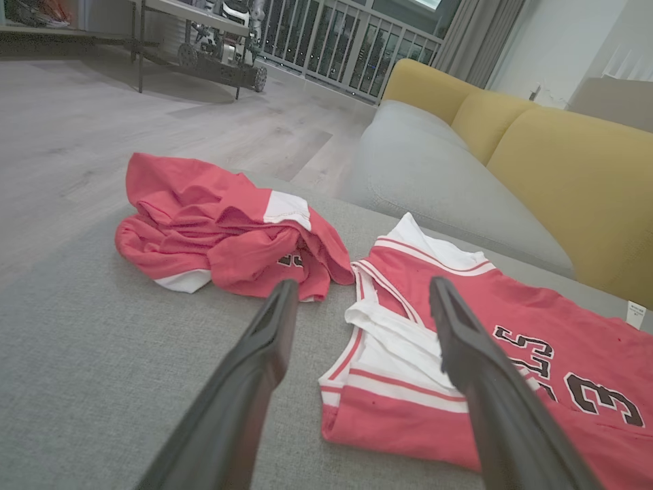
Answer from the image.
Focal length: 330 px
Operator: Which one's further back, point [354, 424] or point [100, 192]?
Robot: point [100, 192]
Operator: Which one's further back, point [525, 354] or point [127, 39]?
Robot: point [127, 39]
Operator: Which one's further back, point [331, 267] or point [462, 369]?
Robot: point [331, 267]
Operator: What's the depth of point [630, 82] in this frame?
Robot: 124.7 centimeters
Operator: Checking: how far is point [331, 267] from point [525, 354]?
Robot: 20.1 centimeters
